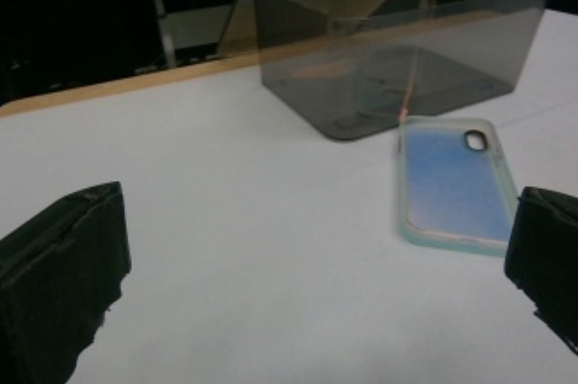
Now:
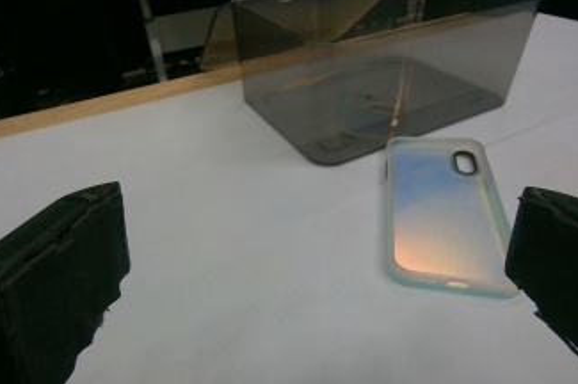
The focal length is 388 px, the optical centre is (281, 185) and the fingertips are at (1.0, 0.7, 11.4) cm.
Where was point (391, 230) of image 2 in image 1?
[405, 196]
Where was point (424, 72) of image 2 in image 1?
[435, 60]
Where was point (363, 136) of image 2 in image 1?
[378, 115]
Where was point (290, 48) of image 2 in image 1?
[310, 37]
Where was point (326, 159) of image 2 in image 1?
[342, 135]
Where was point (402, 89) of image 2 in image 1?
[414, 76]
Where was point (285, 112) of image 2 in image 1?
[302, 93]
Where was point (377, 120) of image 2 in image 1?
[391, 102]
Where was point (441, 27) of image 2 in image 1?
[454, 21]
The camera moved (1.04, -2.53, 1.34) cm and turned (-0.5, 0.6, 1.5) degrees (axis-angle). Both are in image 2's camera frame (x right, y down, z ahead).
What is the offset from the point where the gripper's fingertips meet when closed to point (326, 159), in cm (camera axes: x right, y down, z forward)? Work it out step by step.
Same point in image 1: (342, 135)
Lens distortion: small
With the camera's turn undone = (342, 135) rotated by (0.5, -0.6, -1.5) degrees = (337, 130)
Shift in y = 130 - 159 = -29 px
Pixels from centre = 130 - 185 = -55 px
Depth = (focal length * move down - pixels from centre * move ahead) / shift = (388 * (-2.53) - (-55) * 1.34) / (-29) = (-981.64 - (-73.7)) / (-29) = -907.94 / (-29) = 31.3 cm
Right of the camera = (x - centre x) * depth / focal length = (326 - 281) * 31.3 / 388 = 3.6 cm
Down from the camera = (y - centre y) * depth / focal length = (159 - 185) * 31.3 / 388 = -2.1 cm
Offset = (right, down, depth) - fingertips = (3.6, -2.1, 31.3) - (1.0, 0.7, 11.4) = (2.6, -2.8, 19.9) cm
Would the fingertips close on that exact spot? no
